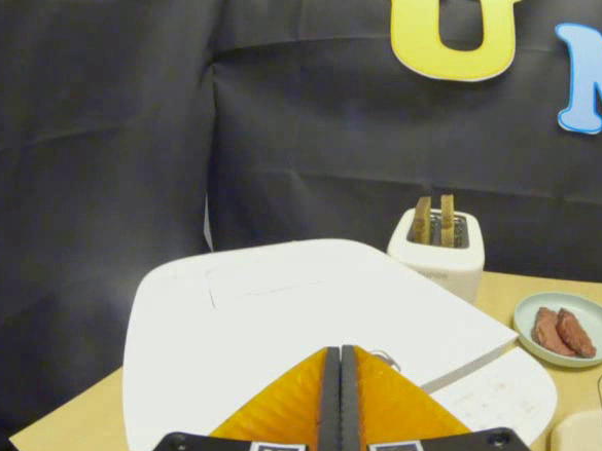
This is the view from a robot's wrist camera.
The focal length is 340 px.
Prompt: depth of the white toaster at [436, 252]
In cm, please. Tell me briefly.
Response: Along the camera's viewing axis, the white toaster at [436, 252] is 40.4 centimetres out.

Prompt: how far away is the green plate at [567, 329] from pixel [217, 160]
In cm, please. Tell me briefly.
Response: The straight-line distance between pixel [217, 160] and the green plate at [567, 329] is 98.5 centimetres.

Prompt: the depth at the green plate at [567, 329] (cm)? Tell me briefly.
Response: Measured from the camera, the green plate at [567, 329] is 36.3 centimetres away.

